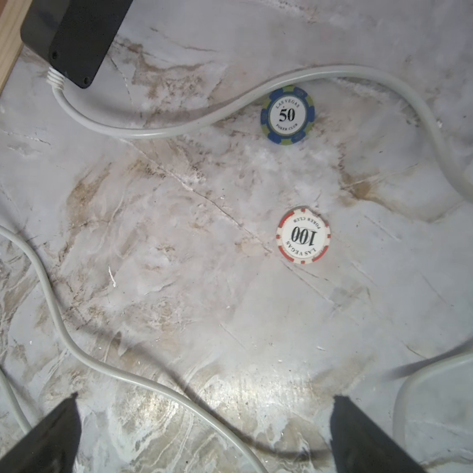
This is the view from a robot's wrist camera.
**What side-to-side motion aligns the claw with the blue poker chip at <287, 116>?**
60mm to the right

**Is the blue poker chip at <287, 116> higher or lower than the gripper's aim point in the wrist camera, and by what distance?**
78mm up

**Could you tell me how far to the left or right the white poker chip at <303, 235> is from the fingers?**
73mm to the right

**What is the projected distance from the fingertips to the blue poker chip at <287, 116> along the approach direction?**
approximately 173mm

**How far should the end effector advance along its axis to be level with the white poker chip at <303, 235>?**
approximately 139mm

